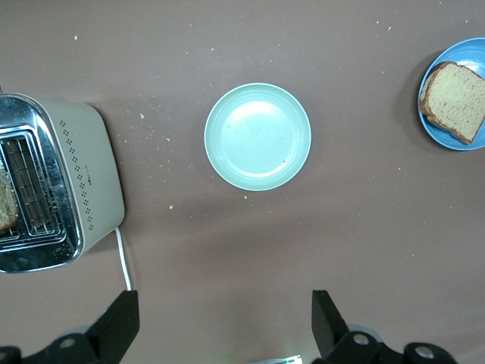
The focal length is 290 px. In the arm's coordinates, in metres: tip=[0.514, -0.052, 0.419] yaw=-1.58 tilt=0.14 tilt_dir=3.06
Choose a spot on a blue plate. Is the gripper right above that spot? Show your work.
Blue plate: pixel (258, 133)
Spot straight below the gripper: (241, 168)
Offset right in the picture ≈ 0.035 m
Offset up in the picture ≈ 0.067 m
Picture right, in the arm's axes = (cos(yaw), sin(yaw)) = (cos(-1.58), sin(-1.58)) = (-0.009, -1.000)
Picture up, in the arm's axes = (-sin(yaw), cos(yaw)) = (1.000, -0.009)
Move = offset right × picture right + offset up × picture up = 0.035 × (-0.009, -1.000) + 0.067 × (1.000, -0.009) = (0.067, -0.036) m
Target = tip + move = (0.514, -0.052) + (0.067, -0.036) = (0.581, -0.088) m
Distance to move = √(0.067² + (-0.036)²) = 0.076 m
Lined up (within 0.02 m)? 0.076 ≥ 0.02, so no
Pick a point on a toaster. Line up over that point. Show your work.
Toaster: pixel (57, 163)
Spot straight below the gripper: (241, 168)
Offset right in the picture ≈ -0.243 m
Offset up in the picture ≈ 0.044 m
Picture right, in the arm's axes = (cos(yaw), sin(yaw)) = (cos(-1.58), sin(-1.58)) = (-0.009, -1.000)
Picture up, in the arm's axes = (-sin(yaw), cos(yaw)) = (1.000, -0.009)
Move = offset right × picture right + offset up × picture up = -0.243 × (-0.009, -1.000) + 0.044 × (1.000, -0.009) = (0.046, 0.243) m
Target = tip + move = (0.514, -0.052) + (0.046, 0.243) = (0.560, 0.191) m
Distance to move = √(0.046² + 0.243²) = 0.247 m
Already lined up (within 0.02 m)? 0.247 ≥ 0.02, so no
